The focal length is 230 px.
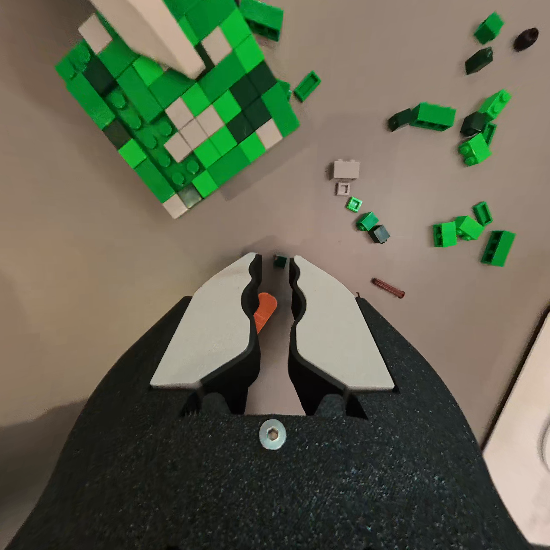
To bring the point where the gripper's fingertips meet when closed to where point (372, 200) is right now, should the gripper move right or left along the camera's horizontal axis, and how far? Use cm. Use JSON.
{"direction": "right", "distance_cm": 6.6}

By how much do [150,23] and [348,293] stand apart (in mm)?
109

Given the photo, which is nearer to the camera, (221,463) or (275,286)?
(221,463)

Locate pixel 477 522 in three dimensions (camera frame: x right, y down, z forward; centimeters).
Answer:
(3.4, 4.2, 3.9)

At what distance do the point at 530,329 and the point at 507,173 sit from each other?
12.2cm

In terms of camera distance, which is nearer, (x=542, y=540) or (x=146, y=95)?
(x=146, y=95)

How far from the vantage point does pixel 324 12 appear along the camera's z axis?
0.446ft

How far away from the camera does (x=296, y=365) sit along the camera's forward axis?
0.070m

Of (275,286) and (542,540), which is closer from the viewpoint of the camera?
(275,286)

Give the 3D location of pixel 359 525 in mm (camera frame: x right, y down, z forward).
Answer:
(14, 42, 38)

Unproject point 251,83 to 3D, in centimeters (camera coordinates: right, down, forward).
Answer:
(-0.8, -7.0, 8.4)

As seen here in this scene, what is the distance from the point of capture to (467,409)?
0.618 feet

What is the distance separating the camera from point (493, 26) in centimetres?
13.8

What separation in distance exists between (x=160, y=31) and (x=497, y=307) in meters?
0.251

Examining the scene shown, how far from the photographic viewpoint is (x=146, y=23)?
0.067m

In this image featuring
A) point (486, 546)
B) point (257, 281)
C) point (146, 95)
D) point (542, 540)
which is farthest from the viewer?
point (542, 540)

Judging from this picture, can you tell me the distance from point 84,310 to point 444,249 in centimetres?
24.9

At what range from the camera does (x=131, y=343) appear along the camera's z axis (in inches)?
6.16

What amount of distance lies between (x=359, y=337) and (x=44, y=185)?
19.0 centimetres

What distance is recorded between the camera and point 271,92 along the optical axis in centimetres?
8.5

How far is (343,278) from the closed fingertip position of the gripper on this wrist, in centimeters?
5.4

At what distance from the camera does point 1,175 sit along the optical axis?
13.4 cm

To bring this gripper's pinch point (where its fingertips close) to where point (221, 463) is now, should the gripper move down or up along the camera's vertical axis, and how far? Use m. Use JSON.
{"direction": "down", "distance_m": 0.047}

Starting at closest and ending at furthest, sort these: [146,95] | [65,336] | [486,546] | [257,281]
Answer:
[486,546], [146,95], [257,281], [65,336]

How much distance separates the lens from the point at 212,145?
9.0 centimetres

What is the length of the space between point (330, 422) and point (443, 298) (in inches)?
6.52

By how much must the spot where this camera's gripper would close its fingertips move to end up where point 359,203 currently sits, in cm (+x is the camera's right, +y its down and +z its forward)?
(5.5, -3.7, 1.0)
